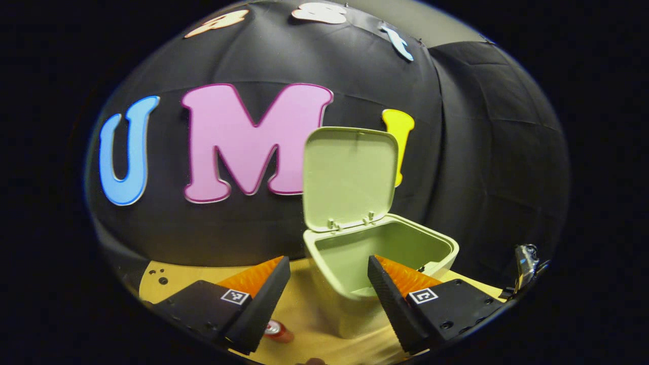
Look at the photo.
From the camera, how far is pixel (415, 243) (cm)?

Maybe 23.8 cm.

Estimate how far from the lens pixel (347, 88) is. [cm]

About 35.3 cm.

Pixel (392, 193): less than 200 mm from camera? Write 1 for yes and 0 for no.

0

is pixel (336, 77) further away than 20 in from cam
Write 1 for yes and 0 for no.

0

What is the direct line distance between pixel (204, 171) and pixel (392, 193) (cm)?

Roughly 40.6 cm in a straight line.

